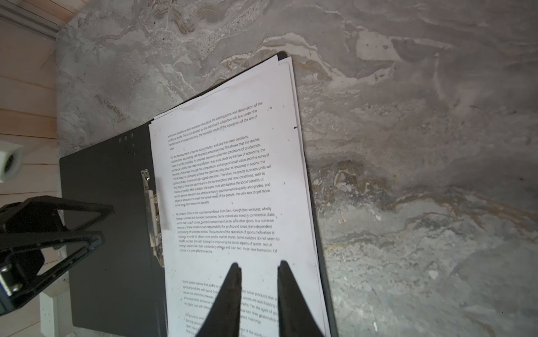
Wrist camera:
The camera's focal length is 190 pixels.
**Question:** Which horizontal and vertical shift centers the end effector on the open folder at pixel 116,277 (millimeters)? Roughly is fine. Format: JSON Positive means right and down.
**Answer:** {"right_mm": -239, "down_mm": 220}

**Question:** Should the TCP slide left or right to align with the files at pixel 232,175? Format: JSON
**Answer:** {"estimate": "left"}

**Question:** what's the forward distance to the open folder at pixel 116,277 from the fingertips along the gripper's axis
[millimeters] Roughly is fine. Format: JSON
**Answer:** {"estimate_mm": 149}

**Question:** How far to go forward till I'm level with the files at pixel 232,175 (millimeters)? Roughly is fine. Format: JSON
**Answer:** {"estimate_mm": 122}

